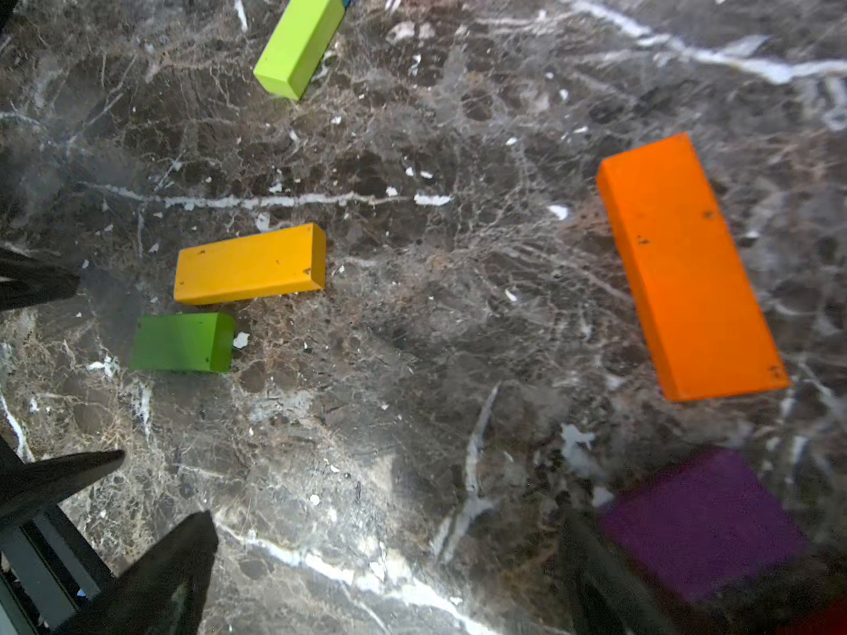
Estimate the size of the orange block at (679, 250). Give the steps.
True size ≈ 8.8 cm
Opposite edges: (644, 146), (729, 395)
Apparent size = sqrt((729 - 644)^2 + (395 - 146)^2) = 263 px
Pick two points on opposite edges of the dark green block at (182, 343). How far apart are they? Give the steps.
True size ≈ 2.9 cm
Opposite edges: (182, 370), (184, 314)
Apparent size = sqrt((184 - 182)^2 + (370 - 314)^2) = 56 px
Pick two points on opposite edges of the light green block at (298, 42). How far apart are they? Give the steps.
True size ≈ 3.3 cm
Opposite edges: (274, 30), (322, 55)
Apparent size = sqrt((322 - 274)^2 + (55 - 30)^2) = 54 px
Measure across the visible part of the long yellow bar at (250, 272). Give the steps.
True size ≈ 3.2 cm
Opposite edges: (245, 236), (254, 297)
Apparent size = sqrt((254 - 245)^2 + (297 - 236)^2) = 62 px
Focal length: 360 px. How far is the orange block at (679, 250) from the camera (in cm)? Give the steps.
Depth = focal length * true size / apparent size = 360 * 8.8 / 263 = 12.0 cm
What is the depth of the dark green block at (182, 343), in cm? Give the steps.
Depth = focal length * true size / apparent size = 360 * 2.9 / 56 = 18.6 cm
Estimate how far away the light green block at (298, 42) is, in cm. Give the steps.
Depth = focal length * true size / apparent size = 360 * 3.3 / 54 = 22.0 cm
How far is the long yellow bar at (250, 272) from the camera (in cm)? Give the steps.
Depth = focal length * true size / apparent size = 360 * 3.2 / 62 = 18.6 cm
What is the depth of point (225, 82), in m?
0.248
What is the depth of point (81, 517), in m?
0.217
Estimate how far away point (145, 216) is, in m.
0.250
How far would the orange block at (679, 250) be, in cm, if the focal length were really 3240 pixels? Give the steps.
Depth = focal length * true size / apparent size = 3240 * 8.8 / 263 = 108.4 cm
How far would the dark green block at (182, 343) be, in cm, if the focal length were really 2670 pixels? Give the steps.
Depth = focal length * true size / apparent size = 2670 * 2.9 / 56 = 138.3 cm
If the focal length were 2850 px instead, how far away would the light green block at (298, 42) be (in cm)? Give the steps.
Depth = focal length * true size / apparent size = 2850 * 3.3 / 54 = 174.2 cm
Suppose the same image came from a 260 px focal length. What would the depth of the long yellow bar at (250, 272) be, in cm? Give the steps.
Depth = focal length * true size / apparent size = 260 * 3.2 / 62 = 13.4 cm
